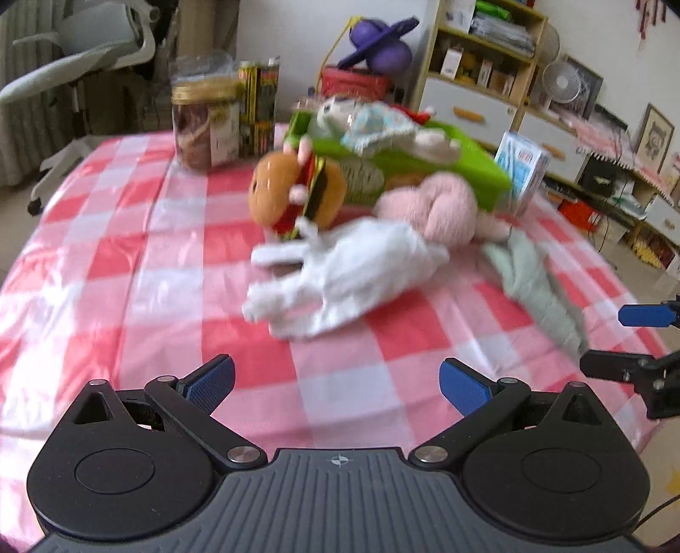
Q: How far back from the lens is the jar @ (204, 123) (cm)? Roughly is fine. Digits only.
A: 30
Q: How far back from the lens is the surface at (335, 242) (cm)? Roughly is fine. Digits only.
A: 23
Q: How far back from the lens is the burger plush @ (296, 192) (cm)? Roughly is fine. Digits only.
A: 22
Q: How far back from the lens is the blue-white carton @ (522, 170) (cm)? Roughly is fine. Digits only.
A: 34
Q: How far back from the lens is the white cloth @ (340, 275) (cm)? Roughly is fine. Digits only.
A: 20
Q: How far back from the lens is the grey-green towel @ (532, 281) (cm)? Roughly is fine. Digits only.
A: 24
